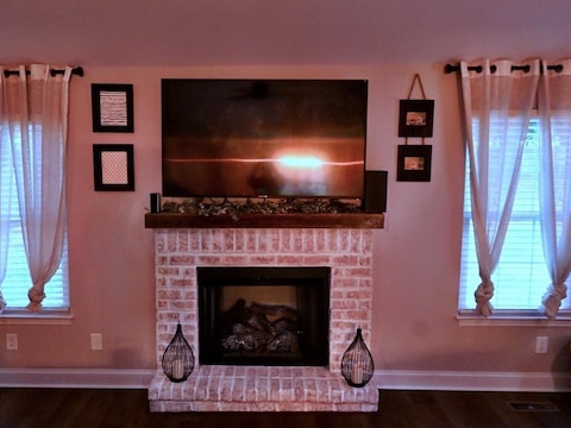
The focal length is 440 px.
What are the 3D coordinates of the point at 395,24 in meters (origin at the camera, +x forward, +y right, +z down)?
(2.61, 0.64, -1.11)

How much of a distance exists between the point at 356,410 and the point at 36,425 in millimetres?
1984

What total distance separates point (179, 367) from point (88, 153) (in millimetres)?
1570

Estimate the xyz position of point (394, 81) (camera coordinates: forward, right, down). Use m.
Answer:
(2.98, 0.72, -0.89)

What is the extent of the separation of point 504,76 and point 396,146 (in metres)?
0.77

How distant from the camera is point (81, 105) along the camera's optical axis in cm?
286

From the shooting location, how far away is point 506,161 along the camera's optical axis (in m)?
2.94

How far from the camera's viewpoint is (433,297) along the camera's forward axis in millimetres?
3140

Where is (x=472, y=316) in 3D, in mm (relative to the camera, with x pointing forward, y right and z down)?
(3153, 1298, 717)

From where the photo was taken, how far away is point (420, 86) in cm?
298

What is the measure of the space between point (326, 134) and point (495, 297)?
65.1 inches

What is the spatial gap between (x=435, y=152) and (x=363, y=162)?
19.9 inches

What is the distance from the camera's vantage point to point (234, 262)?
116 inches

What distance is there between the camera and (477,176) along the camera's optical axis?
9.61ft

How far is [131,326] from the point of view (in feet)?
9.98

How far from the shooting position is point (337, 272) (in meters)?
2.98

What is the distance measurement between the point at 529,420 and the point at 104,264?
2946mm

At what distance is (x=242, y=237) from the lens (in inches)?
115
